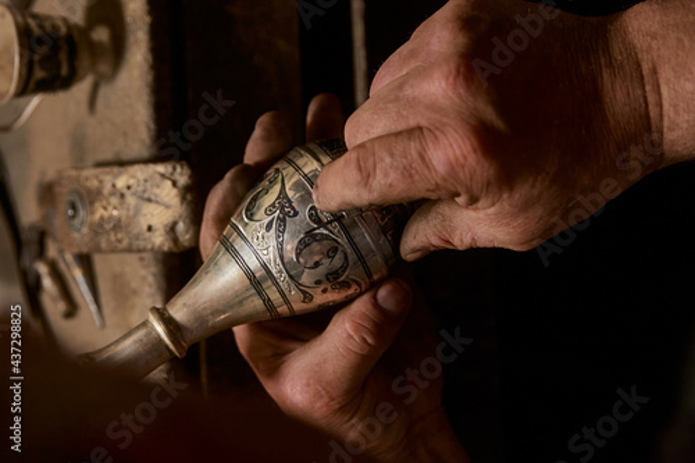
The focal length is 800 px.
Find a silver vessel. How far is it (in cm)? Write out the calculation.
Pixel: (267, 263)
Edge pixels: (106, 366), (406, 207)
Size in the image = √((406 − 106)² + (366 − 207)²) = 340 px
Actual size ≈ 13.0 cm
Depth = focal length × actual size / size in the image = 800 × 13.0 / 340 = 30.6 cm
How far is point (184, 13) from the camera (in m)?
0.402
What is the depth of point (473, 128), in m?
0.251
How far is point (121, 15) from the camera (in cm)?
40.6
